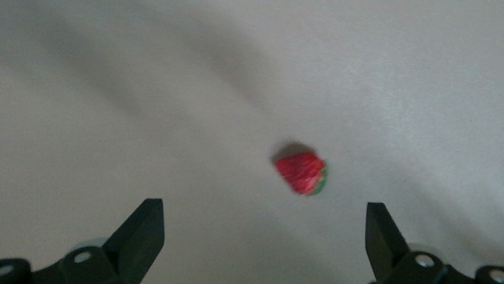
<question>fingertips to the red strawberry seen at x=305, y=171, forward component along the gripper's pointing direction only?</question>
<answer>About 3.8 inches</answer>
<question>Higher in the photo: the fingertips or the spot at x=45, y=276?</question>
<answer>The fingertips</answer>
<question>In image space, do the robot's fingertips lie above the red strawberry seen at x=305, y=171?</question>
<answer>No</answer>
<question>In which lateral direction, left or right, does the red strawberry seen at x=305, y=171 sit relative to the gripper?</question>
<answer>Right</answer>
